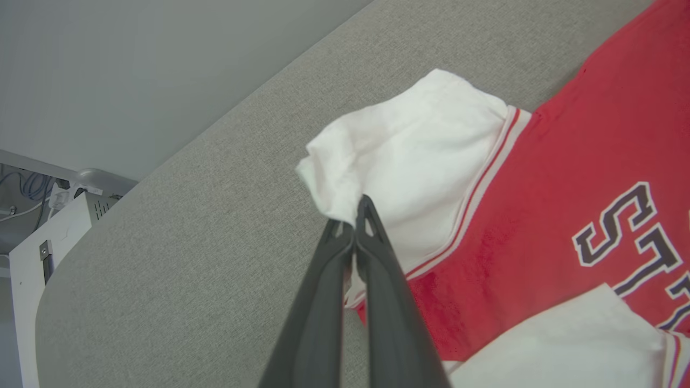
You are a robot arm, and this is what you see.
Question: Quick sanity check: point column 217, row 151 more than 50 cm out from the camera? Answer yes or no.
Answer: no

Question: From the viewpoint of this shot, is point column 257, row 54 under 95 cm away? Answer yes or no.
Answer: yes

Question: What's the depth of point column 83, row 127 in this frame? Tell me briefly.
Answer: 41.3 cm, roughly.

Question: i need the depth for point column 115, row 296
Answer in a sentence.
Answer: It's roughly 24.3 cm from the lens.

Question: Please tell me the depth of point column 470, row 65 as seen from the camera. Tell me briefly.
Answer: Estimated at 22.8 cm.

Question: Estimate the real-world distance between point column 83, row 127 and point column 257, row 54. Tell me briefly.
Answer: ~31.0 cm

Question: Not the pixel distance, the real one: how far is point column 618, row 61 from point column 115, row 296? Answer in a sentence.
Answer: They're about 48.6 cm apart.

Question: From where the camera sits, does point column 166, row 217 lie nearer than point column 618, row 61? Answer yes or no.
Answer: no

